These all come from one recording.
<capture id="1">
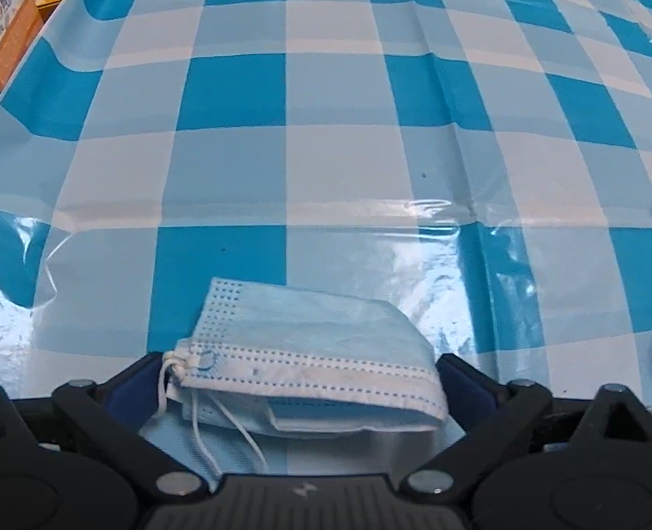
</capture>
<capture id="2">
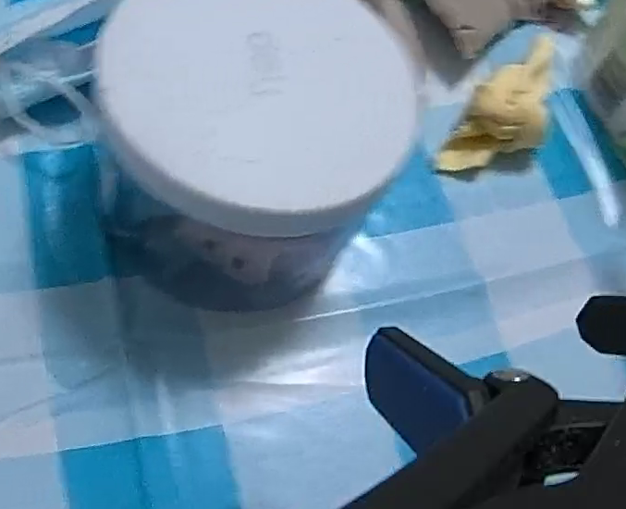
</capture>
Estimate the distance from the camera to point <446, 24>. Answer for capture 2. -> Approximately 11.5 inches.
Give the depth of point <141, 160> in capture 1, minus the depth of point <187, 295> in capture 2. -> -1.6 inches.
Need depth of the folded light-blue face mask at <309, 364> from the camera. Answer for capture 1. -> Approximately 4.8 inches.
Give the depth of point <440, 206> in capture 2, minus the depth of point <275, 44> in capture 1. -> 2.1 inches.
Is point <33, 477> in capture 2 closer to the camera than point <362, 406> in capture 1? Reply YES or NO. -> NO.
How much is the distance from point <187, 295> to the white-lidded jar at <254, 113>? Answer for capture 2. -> Approximately 2.7 inches.
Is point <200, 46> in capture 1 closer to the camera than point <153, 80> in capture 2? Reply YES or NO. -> NO.
